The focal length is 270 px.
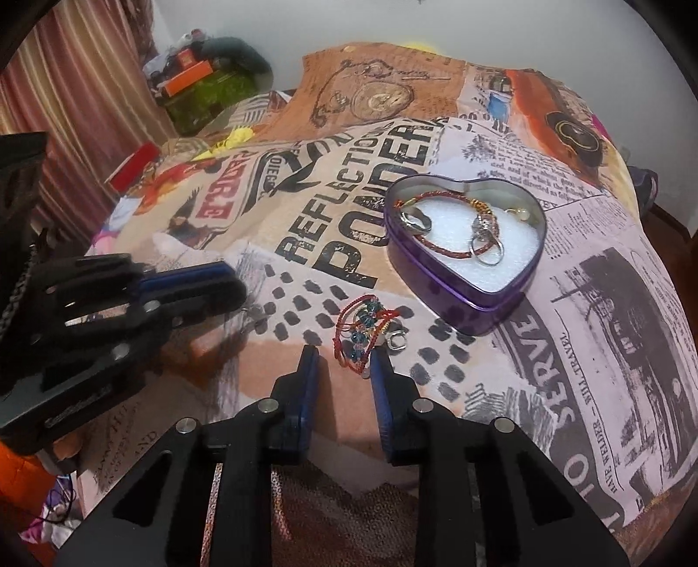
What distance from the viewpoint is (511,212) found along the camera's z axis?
0.139 metres

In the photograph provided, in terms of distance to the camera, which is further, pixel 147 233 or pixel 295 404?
pixel 147 233

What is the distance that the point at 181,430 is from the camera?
0.194ft

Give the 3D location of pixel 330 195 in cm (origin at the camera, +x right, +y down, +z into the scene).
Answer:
(-0.7, -7.1, 19.8)

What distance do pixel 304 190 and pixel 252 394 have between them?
15.6 cm

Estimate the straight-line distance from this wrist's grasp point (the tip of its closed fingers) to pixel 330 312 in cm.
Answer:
2.9

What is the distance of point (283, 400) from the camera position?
7.9 cm

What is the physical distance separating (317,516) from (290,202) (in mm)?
196

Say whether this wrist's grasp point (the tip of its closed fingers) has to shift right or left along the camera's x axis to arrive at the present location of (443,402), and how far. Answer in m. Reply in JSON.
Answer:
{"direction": "right", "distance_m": 0.045}

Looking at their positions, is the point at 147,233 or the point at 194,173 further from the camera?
the point at 194,173

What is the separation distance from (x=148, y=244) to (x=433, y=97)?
0.489 metres

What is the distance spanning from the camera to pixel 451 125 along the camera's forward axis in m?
0.287

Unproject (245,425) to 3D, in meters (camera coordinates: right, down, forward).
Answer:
(-0.026, 0.038, 0.065)

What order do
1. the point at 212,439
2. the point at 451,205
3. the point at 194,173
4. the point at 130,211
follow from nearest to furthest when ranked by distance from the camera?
the point at 212,439
the point at 451,205
the point at 194,173
the point at 130,211

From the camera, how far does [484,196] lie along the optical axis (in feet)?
0.493

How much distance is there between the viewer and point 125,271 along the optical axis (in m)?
0.110

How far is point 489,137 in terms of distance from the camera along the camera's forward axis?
0.681ft

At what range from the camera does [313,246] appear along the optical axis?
0.570 feet

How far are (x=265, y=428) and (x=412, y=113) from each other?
48.4 centimetres

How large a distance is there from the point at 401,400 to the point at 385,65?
25.24 inches

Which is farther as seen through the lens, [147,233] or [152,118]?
[152,118]

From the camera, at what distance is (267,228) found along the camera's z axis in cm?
18.0

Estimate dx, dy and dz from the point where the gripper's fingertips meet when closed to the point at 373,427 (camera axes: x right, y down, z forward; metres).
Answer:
(0.013, 0.023, -0.026)

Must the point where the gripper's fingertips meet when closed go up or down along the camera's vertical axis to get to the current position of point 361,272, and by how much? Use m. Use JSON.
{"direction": "up", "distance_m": 0.046}

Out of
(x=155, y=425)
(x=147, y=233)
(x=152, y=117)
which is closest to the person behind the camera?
(x=155, y=425)

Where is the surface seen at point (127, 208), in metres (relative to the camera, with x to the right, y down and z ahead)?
(-0.664, -0.249, 0.619)

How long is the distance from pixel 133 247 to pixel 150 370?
0.648ft
